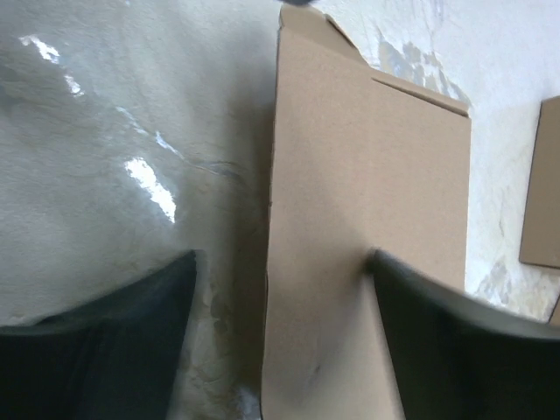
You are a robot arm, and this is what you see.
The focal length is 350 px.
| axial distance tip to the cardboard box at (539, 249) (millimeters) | 108 |
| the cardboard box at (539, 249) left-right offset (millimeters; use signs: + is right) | 251 |
